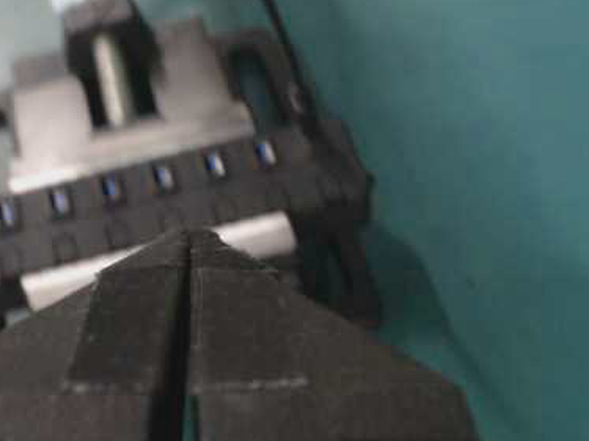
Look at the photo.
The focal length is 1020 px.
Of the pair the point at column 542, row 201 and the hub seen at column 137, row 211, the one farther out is the point at column 542, row 201.
